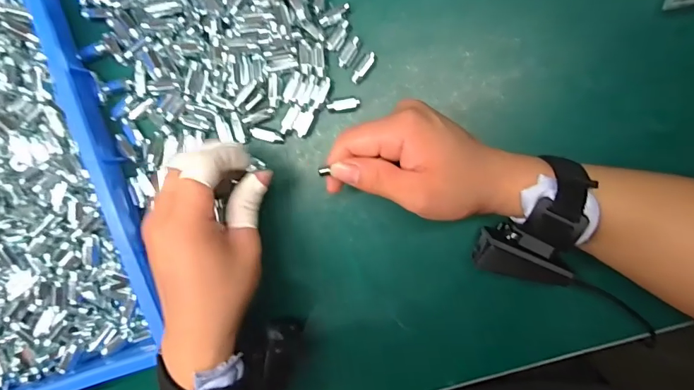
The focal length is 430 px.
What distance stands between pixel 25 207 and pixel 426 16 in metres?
0.37

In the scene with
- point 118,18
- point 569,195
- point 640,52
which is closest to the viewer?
point 569,195

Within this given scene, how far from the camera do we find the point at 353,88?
1.202 feet

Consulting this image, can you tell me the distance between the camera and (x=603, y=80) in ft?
1.12

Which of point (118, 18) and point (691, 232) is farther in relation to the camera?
point (118, 18)

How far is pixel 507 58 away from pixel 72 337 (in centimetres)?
43.9

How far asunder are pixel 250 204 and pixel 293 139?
0.08m

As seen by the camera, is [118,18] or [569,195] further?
[118,18]

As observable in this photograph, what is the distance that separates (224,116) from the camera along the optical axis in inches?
14.67

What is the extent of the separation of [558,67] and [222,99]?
279mm

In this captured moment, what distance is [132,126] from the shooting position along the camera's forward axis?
38.6 centimetres

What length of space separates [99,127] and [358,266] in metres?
0.25

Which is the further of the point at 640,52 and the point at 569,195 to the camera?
the point at 640,52

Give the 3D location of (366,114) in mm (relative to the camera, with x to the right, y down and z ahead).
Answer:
(17, -68, 366)

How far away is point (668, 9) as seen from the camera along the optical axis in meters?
0.32

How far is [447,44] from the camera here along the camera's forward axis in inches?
13.87

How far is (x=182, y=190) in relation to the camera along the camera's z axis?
0.28 meters

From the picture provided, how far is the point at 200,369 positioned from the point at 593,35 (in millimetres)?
385

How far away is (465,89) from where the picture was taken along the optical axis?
35.5 cm

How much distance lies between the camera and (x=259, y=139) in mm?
373

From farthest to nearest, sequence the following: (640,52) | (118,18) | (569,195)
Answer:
(118,18) > (640,52) > (569,195)

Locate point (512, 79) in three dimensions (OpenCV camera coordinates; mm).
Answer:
(136, -95, 352)

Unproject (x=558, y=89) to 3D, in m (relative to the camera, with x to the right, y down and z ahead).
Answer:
(0.173, -0.086, 0.350)
